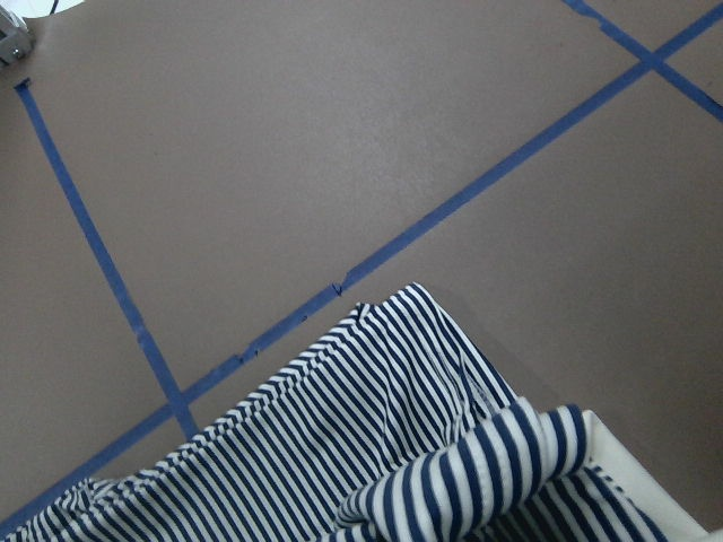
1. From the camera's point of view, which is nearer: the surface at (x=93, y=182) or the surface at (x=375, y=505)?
the surface at (x=375, y=505)
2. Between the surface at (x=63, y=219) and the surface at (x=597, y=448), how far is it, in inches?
16 inches
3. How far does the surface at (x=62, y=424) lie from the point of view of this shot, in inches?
14 inches
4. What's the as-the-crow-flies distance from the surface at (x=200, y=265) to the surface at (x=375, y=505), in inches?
8 inches
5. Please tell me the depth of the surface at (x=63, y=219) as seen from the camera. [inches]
16 inches
